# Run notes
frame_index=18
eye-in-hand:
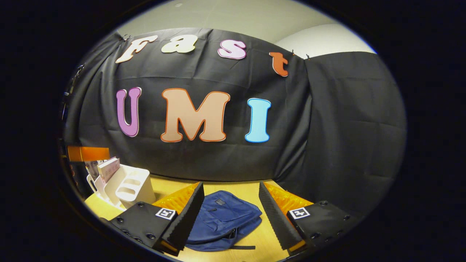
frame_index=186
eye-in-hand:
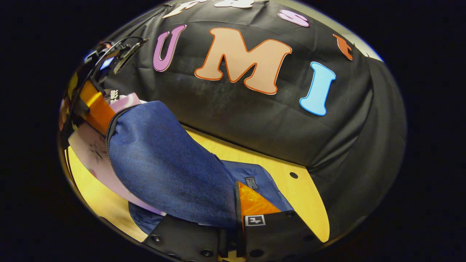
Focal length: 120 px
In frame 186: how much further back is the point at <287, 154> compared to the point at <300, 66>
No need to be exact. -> 0.21 metres
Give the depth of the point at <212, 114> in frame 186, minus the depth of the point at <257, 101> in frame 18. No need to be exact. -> -0.13 metres
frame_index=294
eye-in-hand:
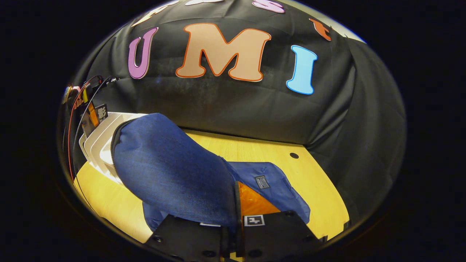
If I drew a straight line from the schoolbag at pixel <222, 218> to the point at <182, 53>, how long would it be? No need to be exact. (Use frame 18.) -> 0.93 metres
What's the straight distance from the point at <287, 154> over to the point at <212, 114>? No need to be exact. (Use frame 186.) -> 0.47 metres
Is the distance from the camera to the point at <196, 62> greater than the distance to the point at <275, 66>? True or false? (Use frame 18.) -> False
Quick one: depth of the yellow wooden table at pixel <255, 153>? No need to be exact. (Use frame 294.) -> 0.53 metres
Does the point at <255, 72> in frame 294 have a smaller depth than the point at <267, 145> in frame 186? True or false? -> True
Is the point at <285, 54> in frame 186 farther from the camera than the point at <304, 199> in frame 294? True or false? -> True
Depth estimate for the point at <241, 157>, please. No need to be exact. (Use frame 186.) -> 0.54 metres
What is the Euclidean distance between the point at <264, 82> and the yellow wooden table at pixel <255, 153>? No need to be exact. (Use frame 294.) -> 0.37 metres
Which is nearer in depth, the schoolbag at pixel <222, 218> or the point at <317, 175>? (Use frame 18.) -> The schoolbag at pixel <222, 218>
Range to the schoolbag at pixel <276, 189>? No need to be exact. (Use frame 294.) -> 0.27 metres
